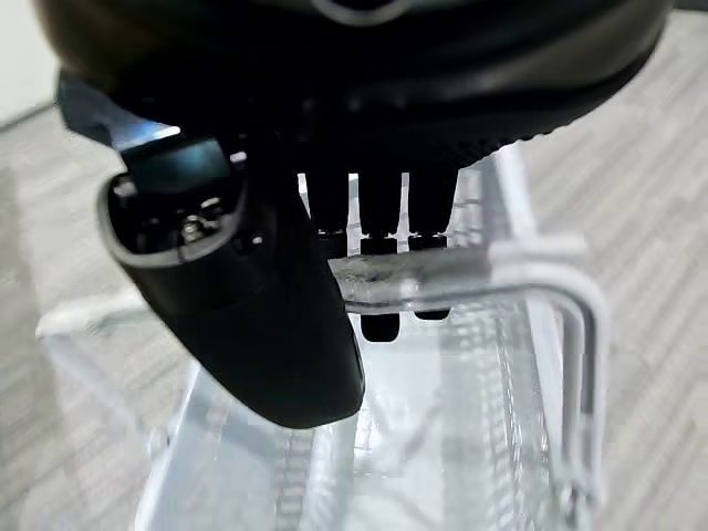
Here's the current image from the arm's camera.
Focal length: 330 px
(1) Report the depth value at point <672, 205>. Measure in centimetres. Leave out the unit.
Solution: 80.3
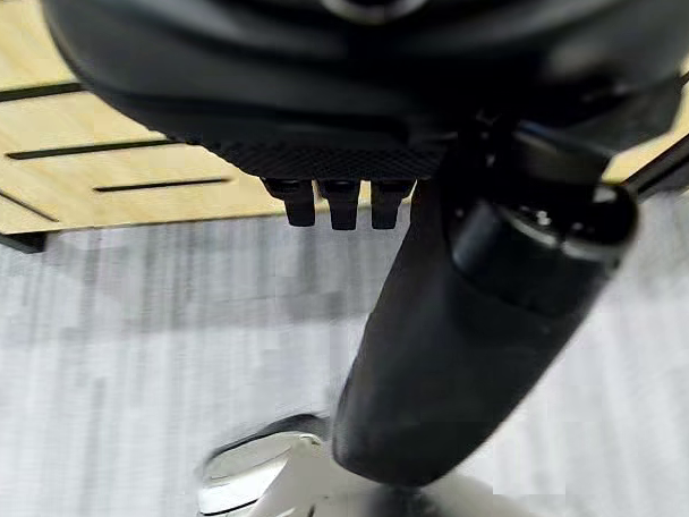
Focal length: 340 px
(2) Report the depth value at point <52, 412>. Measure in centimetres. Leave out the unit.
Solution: 63.2
